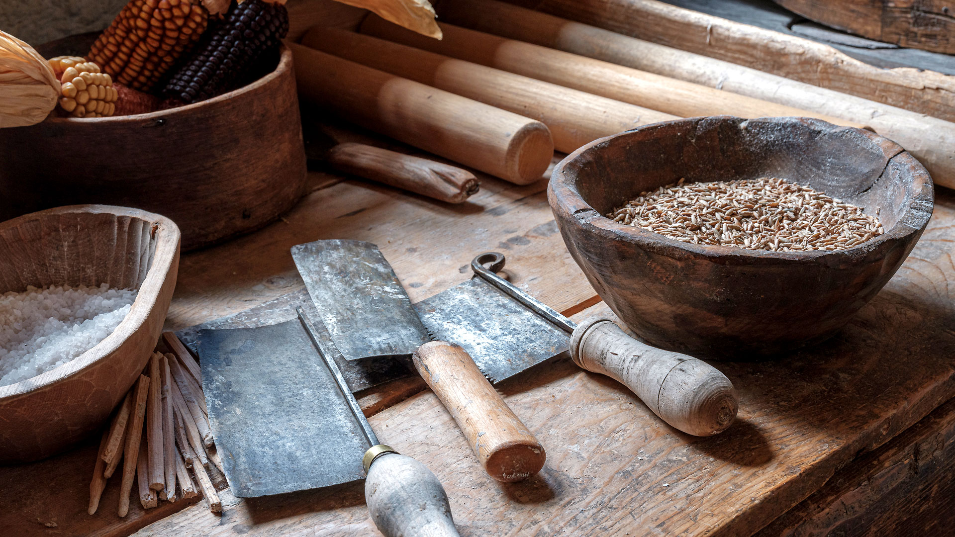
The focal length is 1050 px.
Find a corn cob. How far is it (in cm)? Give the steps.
Location: (84, 88)
Edges: (55, 57), (110, 115)
Apparent size = √((110 - 55)² + (115 - 57)²) = 80 px
Physical size ≈ 6.2 cm
Distance from the camera = focal length · physical size / apparent size = 1050 · 6.2 / 80 = 81.4 cm
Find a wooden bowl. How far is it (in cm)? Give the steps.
Location: (728, 274)
Edges: (565, 237), (926, 223)
Apparent size = √((926 - 565)² + (237 - 223)²) = 361 px
Physical size ≈ 23.1 cm
Distance from the camera = focal length · physical size / apparent size = 1050 · 23.1 / 361 = 67.2 cm
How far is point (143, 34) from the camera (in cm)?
88.6
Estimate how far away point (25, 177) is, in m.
0.819
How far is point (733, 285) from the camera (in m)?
0.621
